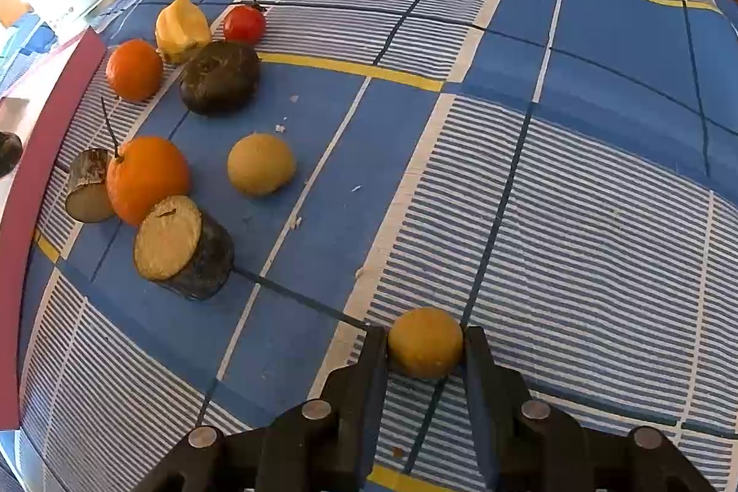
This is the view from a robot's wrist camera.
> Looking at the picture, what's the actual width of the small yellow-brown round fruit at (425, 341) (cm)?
In reality, the small yellow-brown round fruit at (425, 341) is 2.3 cm wide.
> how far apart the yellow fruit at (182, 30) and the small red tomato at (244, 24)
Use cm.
The estimated distance from the small red tomato at (244, 24) to the yellow fruit at (182, 30) is 4.8 cm.
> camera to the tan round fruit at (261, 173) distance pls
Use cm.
Seen from the camera, the tan round fruit at (261, 173) lies at a depth of 13.4 cm.
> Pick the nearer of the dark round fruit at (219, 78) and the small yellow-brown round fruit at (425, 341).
Of the dark round fruit at (219, 78) and the small yellow-brown round fruit at (425, 341), the one in front from the camera's view is the small yellow-brown round fruit.
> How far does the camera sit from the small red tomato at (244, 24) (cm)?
The distance between the lens and the small red tomato at (244, 24) is 16.8 cm.
